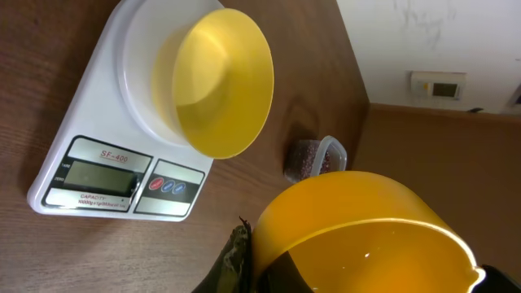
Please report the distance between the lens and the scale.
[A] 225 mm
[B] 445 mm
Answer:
A
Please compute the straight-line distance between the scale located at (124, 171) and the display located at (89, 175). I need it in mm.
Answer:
26 mm
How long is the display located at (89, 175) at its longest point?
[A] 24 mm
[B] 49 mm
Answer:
B
